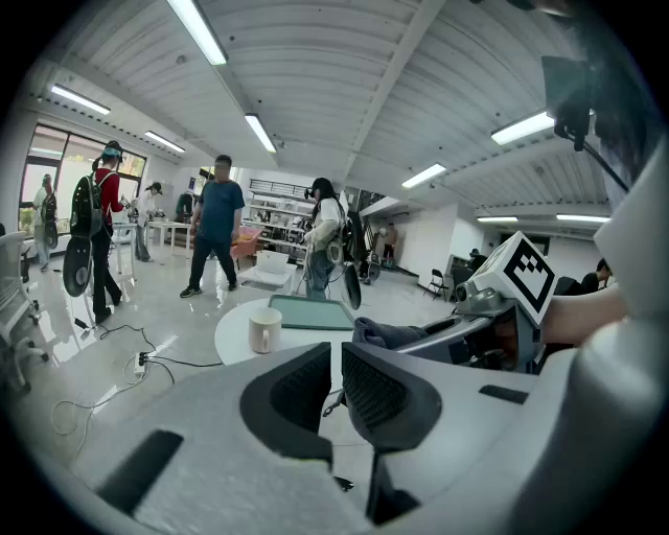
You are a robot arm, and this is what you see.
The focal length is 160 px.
Q1. Find the depth of pixel [377, 159]. I need it in m. A rough figure will do. Digits only.
A1. 2.7

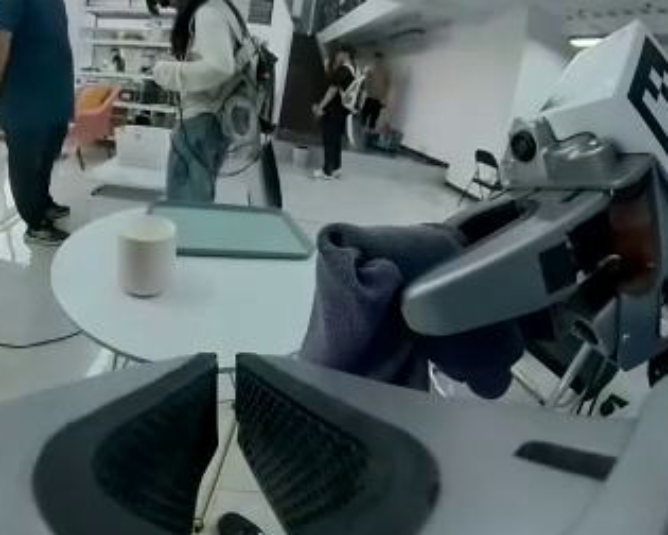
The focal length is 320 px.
Q2. Find the depth of pixel [162, 347]. I need it in m. A rough figure will do. Digits only.
A2. 0.3

